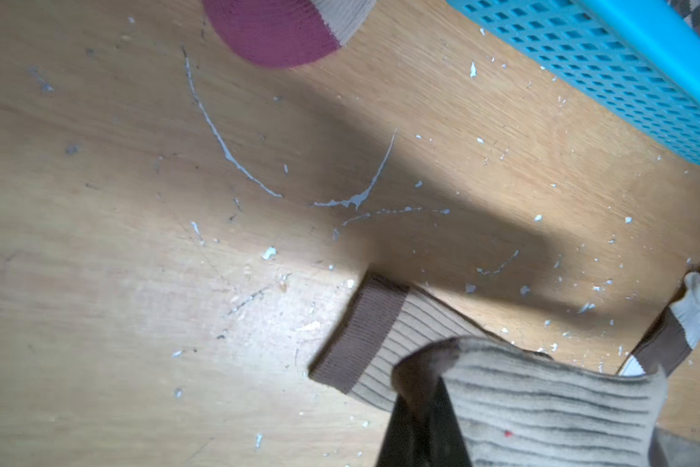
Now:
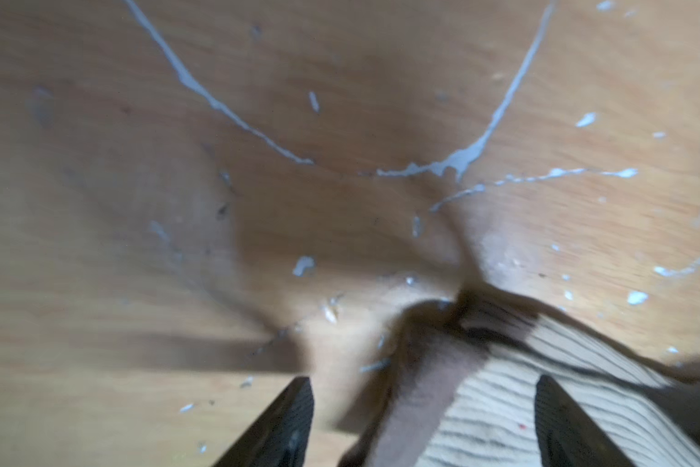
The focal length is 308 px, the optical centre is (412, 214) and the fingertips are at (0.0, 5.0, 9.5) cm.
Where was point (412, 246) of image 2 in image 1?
[332, 245]
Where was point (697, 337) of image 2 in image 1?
[519, 321]
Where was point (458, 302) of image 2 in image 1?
[360, 279]
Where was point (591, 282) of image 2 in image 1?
[439, 275]
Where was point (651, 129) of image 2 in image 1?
[453, 190]
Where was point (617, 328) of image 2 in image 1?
[463, 309]
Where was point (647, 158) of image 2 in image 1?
[454, 204]
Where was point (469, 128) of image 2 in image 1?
[361, 184]
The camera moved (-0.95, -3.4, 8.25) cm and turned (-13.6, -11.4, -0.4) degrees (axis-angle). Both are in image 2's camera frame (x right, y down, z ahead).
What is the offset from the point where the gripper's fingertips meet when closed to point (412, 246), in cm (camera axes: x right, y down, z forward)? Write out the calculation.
Same point in image 1: (332, 245)
Lens distortion: small
With the camera's turn undone = (332, 245) rotated by (13.6, 11.4, 0.4) degrees = (395, 171)
Disparity in y = 171 − 246 = -75 px
Pixels from centre = 171 − 214 = -43 px
Depth = (focal length × move down − pixels from centre × move ahead) / disparity = (308 × (-3.4) − (-43) × 8.25) / (-75) = (-1047.2 − (-354.75)) / (-75) = -692.45 / (-75) = 9.2 cm
Right of the camera = (x − centre x) × depth / focal length = (412 − 412) × 9.2 / 308 = 0.0 cm
Down from the camera = (y − centre y) × depth / focal length = (246 − 214) × 9.2 / 308 = 1.0 cm
Offset = (right, down, depth) − fingertips = (0.0, 1.0, 9.2) − (0.0, 5.0, 9.5) = (0.0, -4.0, -0.3) cm
Between the fingers? no
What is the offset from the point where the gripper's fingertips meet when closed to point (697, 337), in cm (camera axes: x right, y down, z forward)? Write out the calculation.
Same point in image 1: (519, 321)
Lens distortion: small
With the camera's turn undone = (519, 321) rotated by (13.6, 11.4, 0.4) degrees = (585, 251)
Disparity in x = 585 − 697 = -112 px
Pixels from centre = 585 − 412 = 173 px
Depth = (focal length × move right − pixels from centre × move ahead) / disparity = (308 × (-0.95) − 173 × 8.25) / (-112) = (-292.6 − 1427.25) / (-112) = -1719.85 / (-112) = 15.4 cm
Right of the camera ≈ 14.3 cm
Down from the camera ≈ 5.8 cm
Offset = (right, down, depth) − fingertips = (14.3, 5.8, 15.4) − (0.0, 5.0, 9.5) = (14.3, 0.8, 5.9) cm
Between the fingers? no
